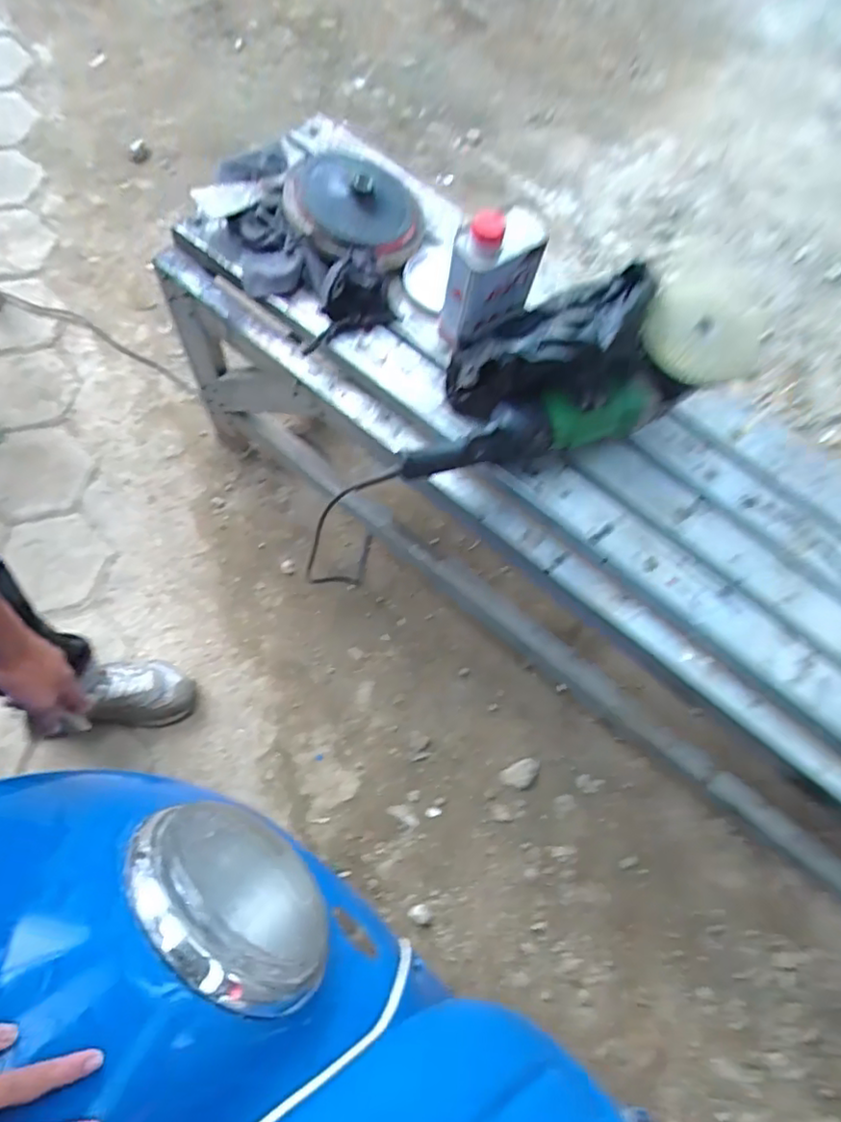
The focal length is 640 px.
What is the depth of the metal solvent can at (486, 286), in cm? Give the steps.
Endpoints: (500, 211), (454, 348)
Physical size ≈ 18.3 cm
Size in the image = √((500 - 454)² + (348 - 211)²) = 145 px
Depth = focal length · physical size / size in the image = 640 · 18.3 / 145 = 80.8 cm
